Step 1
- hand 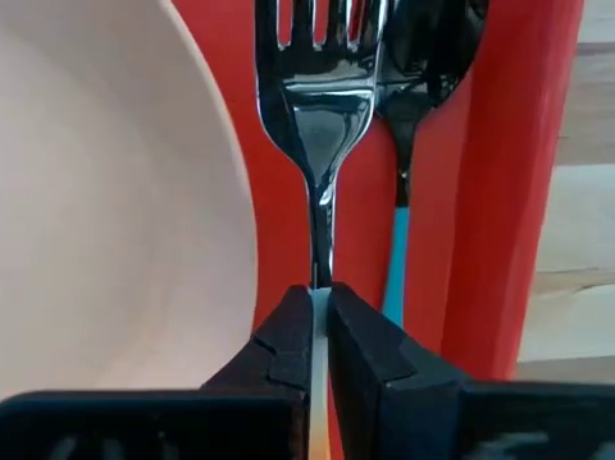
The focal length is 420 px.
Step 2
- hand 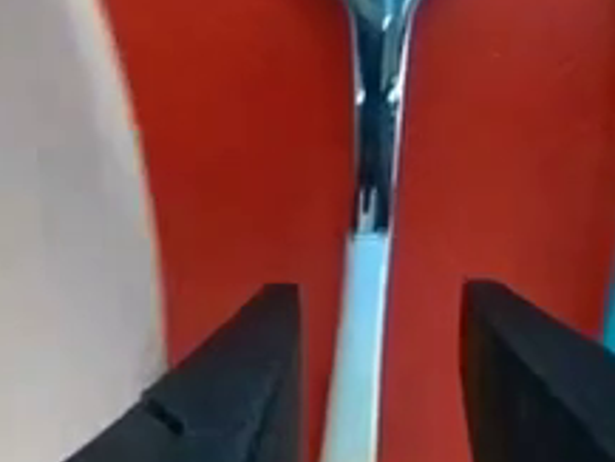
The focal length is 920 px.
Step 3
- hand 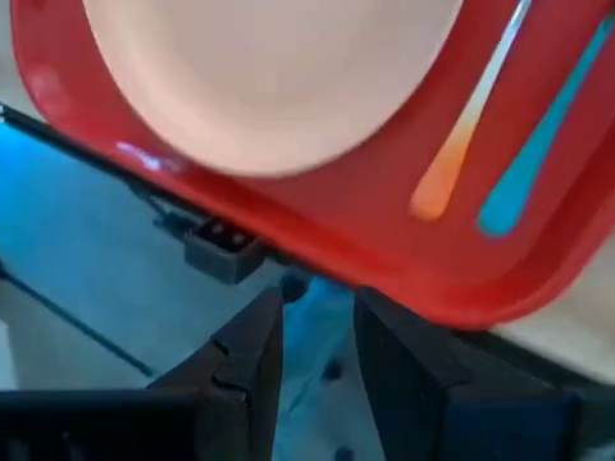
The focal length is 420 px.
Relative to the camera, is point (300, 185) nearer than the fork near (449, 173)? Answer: No
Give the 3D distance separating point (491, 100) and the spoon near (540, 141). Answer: 3.3 centimetres
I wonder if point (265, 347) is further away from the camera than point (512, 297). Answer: No
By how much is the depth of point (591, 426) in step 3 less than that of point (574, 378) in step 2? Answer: 4.3 centimetres
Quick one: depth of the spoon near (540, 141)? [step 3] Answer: 22.7 centimetres
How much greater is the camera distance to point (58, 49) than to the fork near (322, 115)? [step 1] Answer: 2.8 centimetres
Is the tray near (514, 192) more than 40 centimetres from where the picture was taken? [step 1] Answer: No
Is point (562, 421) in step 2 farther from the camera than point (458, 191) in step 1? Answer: No
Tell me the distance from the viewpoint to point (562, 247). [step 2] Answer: 12.8 centimetres
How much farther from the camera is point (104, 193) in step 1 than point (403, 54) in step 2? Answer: 3.1 centimetres
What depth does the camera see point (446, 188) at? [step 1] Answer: 16.5 centimetres
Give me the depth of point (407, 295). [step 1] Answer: 17.6 centimetres
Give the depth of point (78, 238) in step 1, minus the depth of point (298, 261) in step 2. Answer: 2.1 centimetres
